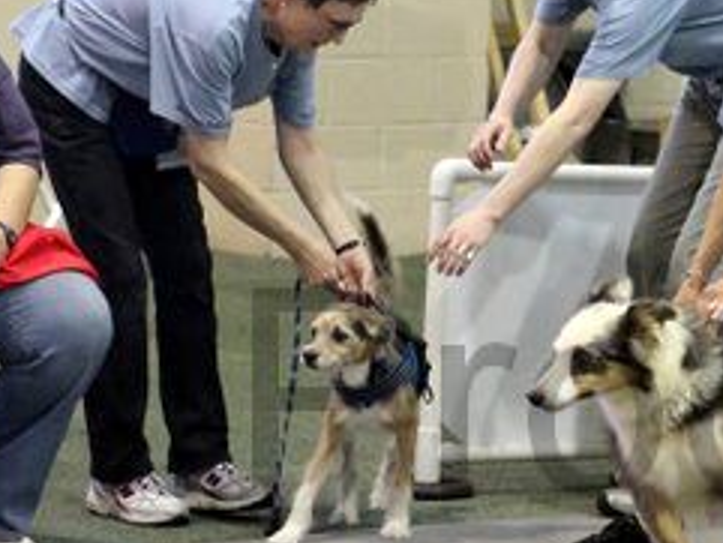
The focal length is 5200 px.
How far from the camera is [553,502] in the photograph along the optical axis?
10694mm

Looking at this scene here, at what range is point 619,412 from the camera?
8.60 m

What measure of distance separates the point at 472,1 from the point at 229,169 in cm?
665

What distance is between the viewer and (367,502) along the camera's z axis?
10.5m

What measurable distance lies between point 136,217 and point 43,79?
38cm

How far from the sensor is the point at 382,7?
1584 cm

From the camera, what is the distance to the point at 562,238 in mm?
10867

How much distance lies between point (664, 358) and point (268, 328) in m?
4.00

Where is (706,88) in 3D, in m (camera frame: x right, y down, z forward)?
(0.68, -0.36, 10.28)

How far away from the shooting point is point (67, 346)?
9.13 meters

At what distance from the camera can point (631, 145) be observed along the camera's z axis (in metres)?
16.7

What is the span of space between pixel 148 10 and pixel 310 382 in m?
2.55

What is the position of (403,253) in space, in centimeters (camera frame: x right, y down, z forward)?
(13, -6, 1605)

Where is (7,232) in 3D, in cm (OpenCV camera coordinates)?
(-62, -7, 919)

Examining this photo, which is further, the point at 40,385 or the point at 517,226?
the point at 517,226

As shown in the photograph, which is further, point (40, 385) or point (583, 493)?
point (583, 493)

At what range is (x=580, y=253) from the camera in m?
10.9

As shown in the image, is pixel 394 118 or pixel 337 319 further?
pixel 394 118

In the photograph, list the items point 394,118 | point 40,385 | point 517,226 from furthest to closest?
point 394,118
point 517,226
point 40,385

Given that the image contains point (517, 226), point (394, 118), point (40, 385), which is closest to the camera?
point (40, 385)

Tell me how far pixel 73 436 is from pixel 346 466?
56.4 inches

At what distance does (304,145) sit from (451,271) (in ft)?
1.95

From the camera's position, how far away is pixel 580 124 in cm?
963
